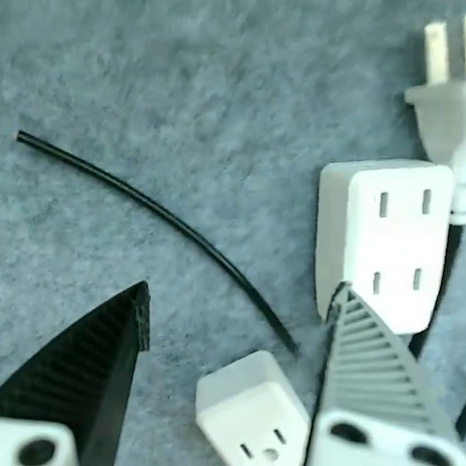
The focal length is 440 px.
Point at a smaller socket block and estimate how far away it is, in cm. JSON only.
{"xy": [252, 412], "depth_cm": 14.0}
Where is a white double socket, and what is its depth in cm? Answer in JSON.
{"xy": [382, 234], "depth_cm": 12.9}
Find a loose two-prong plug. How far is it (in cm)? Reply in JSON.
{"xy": [447, 87], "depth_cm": 12.6}
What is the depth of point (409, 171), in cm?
12.4
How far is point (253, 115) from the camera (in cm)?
13.2
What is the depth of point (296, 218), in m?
0.142
